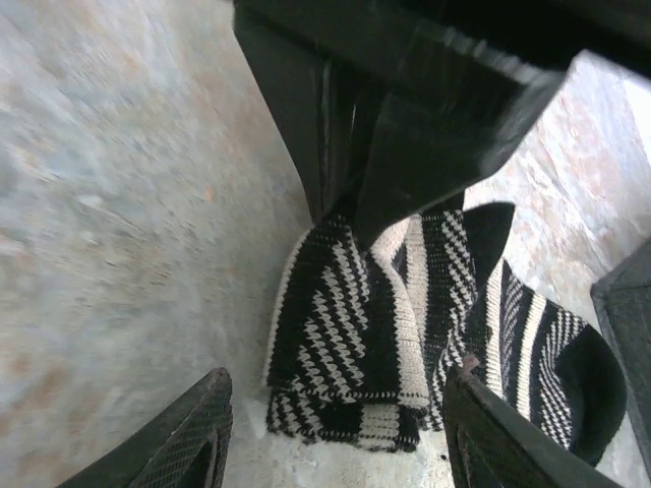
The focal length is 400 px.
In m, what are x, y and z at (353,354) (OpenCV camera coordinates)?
(0.007, 0.031, 0.112)

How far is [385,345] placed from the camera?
0.112 m

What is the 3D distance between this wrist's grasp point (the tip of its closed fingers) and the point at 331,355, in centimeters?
1.7

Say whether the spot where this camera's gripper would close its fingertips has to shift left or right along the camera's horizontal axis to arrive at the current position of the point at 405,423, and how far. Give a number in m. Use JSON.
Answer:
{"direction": "right", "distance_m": 0.018}

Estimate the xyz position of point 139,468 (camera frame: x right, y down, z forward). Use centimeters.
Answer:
(-2.7, 3.1, 5.5)

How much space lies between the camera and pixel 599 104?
38.9 cm

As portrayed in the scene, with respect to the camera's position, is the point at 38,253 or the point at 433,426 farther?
the point at 433,426

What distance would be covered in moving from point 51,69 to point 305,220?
0.283ft

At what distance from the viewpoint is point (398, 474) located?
5.84 inches

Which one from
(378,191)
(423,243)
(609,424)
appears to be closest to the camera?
(378,191)

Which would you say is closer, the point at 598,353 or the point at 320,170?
the point at 320,170

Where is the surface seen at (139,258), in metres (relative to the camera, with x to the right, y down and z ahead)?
(-0.052, 0.004, 0.109)

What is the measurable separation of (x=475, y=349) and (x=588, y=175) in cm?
24.8

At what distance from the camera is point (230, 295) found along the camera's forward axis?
0.123 m

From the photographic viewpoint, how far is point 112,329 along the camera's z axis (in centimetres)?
10.2

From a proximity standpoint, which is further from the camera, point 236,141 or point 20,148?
point 236,141

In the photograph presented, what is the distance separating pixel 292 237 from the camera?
141 mm

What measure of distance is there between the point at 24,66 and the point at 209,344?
8.8 cm

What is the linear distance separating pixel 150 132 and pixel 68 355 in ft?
0.213

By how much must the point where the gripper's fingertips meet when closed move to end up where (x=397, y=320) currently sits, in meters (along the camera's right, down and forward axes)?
(0.018, -0.013, 0.021)

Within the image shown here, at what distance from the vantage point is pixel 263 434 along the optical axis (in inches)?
4.75

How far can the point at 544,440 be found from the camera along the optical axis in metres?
0.061

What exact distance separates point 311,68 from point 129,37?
0.089 metres

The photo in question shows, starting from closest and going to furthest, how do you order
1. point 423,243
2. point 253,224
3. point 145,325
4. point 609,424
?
point 145,325, point 253,224, point 423,243, point 609,424

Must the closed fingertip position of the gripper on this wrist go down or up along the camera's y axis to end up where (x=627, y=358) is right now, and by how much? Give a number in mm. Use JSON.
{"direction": "down", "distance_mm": 45}

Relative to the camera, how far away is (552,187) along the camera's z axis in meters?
0.282
